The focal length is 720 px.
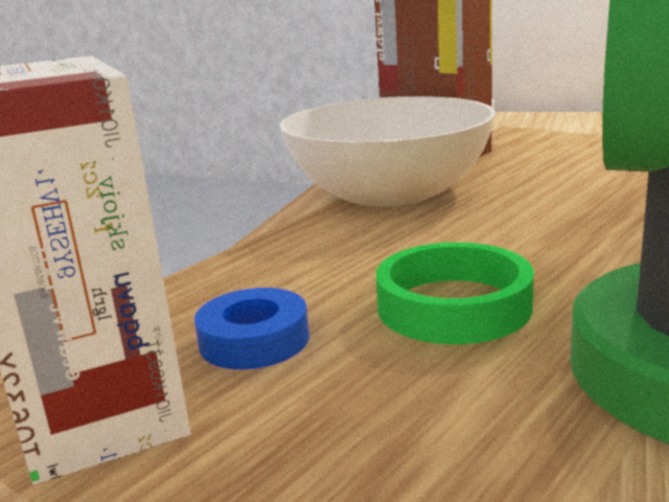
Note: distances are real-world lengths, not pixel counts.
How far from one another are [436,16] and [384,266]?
34.1 cm

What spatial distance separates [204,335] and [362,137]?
1.232 ft

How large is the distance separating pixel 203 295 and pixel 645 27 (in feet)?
1.04

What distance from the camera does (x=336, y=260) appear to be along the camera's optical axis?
1.699ft

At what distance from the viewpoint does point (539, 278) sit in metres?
0.46

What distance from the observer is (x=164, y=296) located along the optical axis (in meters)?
0.31

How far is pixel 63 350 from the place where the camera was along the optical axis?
297mm

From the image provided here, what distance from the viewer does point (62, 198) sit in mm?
278

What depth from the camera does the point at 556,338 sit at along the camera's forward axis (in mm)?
392

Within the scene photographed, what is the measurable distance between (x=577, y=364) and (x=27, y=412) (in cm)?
24.5

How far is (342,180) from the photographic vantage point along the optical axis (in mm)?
584

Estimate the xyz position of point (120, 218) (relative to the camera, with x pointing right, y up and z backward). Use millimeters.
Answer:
(-85, 13, -290)

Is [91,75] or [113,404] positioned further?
[113,404]

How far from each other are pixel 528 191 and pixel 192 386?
37.4 cm

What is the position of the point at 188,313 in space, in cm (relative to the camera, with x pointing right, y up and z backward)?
(-9.2, -3.9, -45.6)

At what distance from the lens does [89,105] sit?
0.27 m

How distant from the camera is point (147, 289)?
0.998 ft

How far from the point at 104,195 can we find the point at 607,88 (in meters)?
0.20

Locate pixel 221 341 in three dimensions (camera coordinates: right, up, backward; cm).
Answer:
(-6.0, -4.8, -38.3)
